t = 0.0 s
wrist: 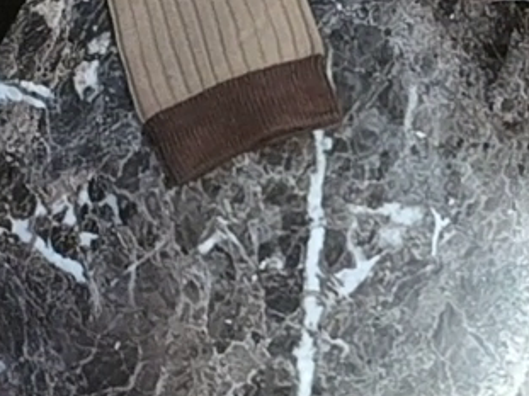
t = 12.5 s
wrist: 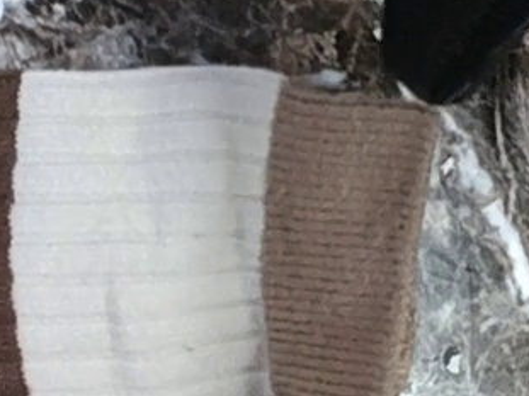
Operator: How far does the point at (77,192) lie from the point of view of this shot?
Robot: 3.8 inches
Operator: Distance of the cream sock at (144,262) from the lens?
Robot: 3.9 inches
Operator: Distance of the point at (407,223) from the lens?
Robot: 3.6 inches
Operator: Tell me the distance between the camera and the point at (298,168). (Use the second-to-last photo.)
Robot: 8.6 inches
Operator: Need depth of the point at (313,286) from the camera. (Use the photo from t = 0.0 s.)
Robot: 8.5 inches
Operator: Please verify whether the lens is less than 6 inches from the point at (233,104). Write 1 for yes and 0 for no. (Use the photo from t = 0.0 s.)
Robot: 0
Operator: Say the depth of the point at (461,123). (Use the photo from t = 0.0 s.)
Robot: 8.5 inches
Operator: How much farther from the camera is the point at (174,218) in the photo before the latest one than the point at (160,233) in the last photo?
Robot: 4.8 inches
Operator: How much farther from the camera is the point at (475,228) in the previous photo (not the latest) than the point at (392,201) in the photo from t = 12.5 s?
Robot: 4.8 inches
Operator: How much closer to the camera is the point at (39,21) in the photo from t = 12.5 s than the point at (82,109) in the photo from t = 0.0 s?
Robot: 5.0 inches
